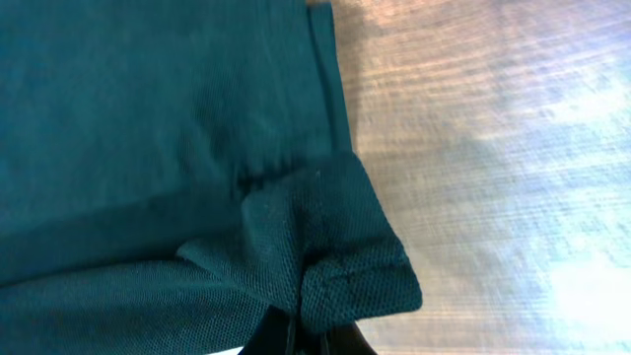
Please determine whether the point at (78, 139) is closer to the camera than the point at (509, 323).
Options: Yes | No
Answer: No
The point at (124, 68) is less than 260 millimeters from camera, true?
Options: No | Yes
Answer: Yes
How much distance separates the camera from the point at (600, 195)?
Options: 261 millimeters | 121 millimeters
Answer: 121 millimeters
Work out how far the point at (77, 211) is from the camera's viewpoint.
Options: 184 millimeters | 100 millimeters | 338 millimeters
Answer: 184 millimeters
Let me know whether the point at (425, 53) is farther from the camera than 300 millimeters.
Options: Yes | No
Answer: No
